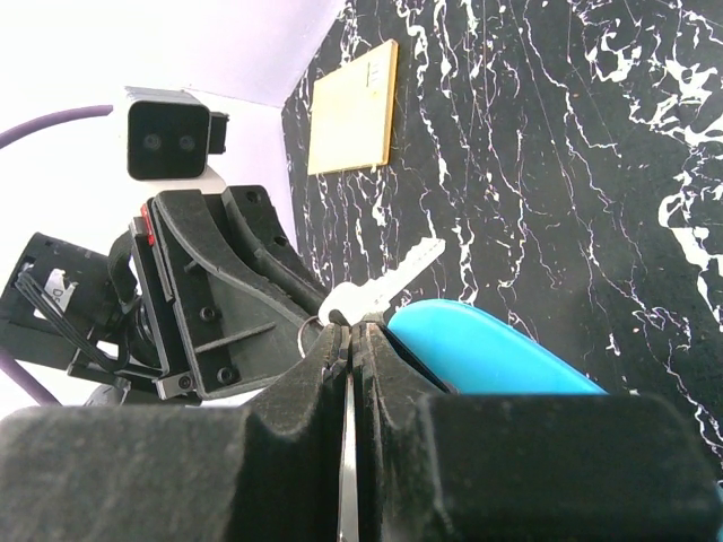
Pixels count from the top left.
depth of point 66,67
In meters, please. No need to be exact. approx. 0.71 m
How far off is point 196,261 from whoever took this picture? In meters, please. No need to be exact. approx. 0.20 m
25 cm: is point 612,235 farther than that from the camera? yes
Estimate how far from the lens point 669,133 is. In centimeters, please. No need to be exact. approx. 28 cm
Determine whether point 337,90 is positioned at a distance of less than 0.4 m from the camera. no
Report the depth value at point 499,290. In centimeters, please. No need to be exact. approx. 40 cm
